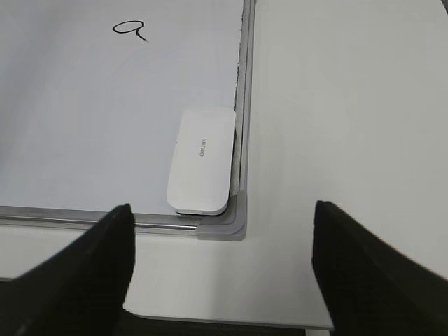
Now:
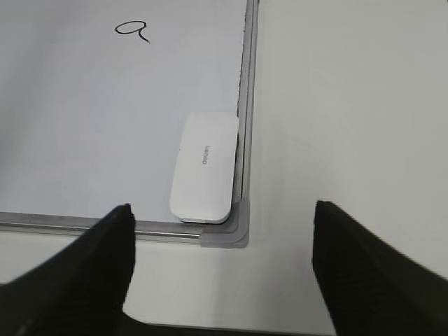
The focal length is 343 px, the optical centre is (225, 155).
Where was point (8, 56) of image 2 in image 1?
[7, 55]
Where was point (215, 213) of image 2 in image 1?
[213, 205]
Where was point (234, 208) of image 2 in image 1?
[231, 201]
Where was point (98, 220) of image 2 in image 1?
[97, 216]
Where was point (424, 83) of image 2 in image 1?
[419, 79]
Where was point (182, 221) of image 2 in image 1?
[179, 213]
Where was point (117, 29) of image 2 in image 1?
[115, 28]
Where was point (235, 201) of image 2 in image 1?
[233, 194]
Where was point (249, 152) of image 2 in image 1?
[246, 146]
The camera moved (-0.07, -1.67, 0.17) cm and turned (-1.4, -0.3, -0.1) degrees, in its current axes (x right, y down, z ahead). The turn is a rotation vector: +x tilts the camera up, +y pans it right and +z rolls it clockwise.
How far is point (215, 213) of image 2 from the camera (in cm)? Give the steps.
Same point in image 1: (213, 205)
Lens distortion: small
Without the rotation = (213, 205) rotated by (1.4, 0.3, 0.1) degrees = (215, 196)
Parallax in y = 196 - 213 = -17 px
Pixels from centre = 196 - 155 = 41 px
Depth = (focal length * move down - pixels from centre * move ahead) / parallax = (343 * (-1.67) - 41 * 0.17) / (-17) = (-572.81 - 6.97) / (-17) = -579.78 / (-17) = 34.1 cm
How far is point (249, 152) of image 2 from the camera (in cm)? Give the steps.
Same point in image 1: (246, 146)
Lens distortion: small
Without the rotation = (246, 146) rotated by (1.4, 0.3, 0.1) degrees = (248, 138)
Parallax in y = 138 - 152 = -14 px
Pixels from centre = 138 - 155 = -17 px
Depth = (focal length * move down - pixels from centre * move ahead) / parallax = (343 * (-1.67) - (-17) * 0.17) / (-14) = (-572.81 - (-2.89)) / (-14) = -569.92 / (-14) = 40.7 cm
